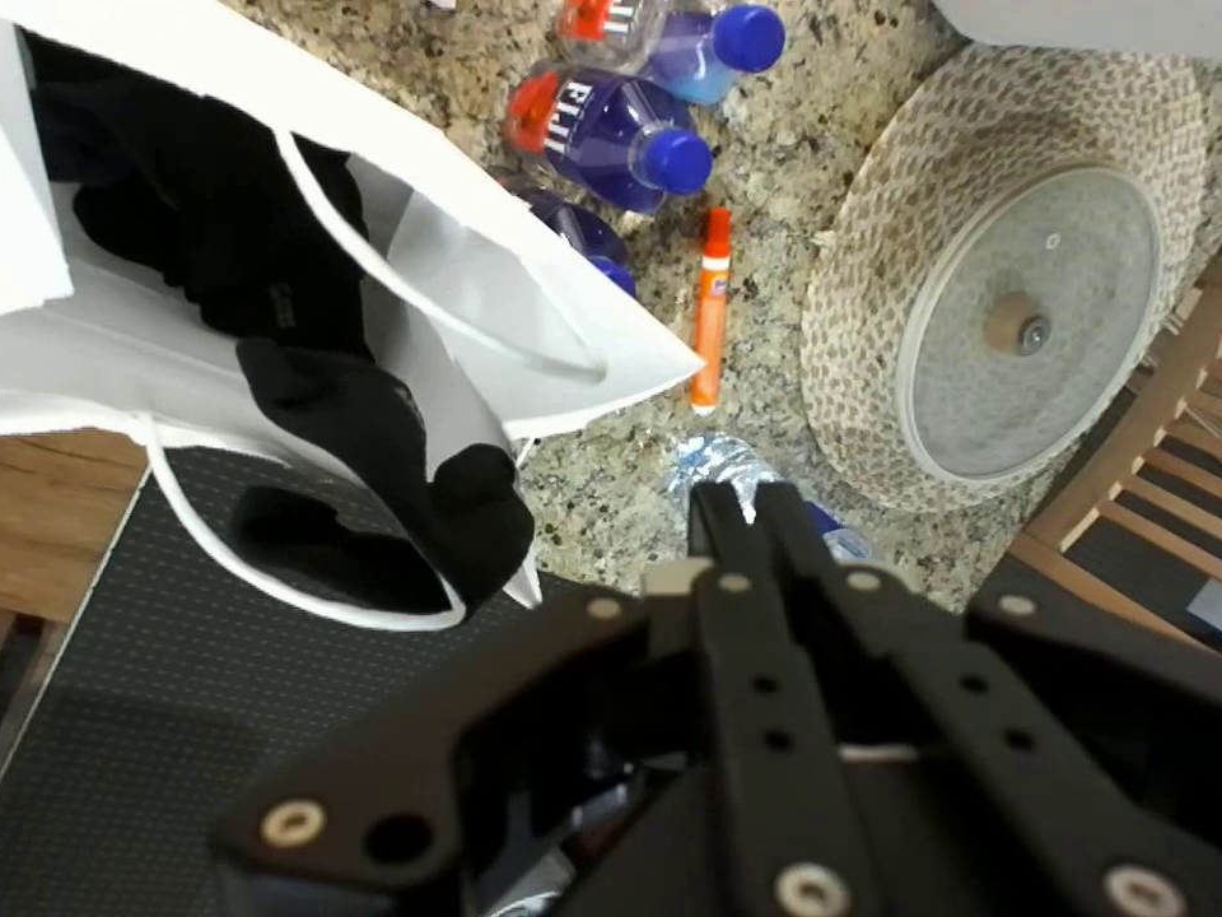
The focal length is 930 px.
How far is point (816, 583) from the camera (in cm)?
13.5
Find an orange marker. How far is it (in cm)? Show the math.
Position in the image: (716, 252)
Edge pixels: (702, 414), (719, 207)
Size in the image = sqrt((719 - 702)^2 + (414 - 207)^2) = 208 px
Actual size ≈ 12.9 cm
Distance from the camera = focal length * actual size / size in the image = 930 * 12.9 / 208 = 57.7 cm
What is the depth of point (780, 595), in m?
0.13
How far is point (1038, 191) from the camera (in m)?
0.62
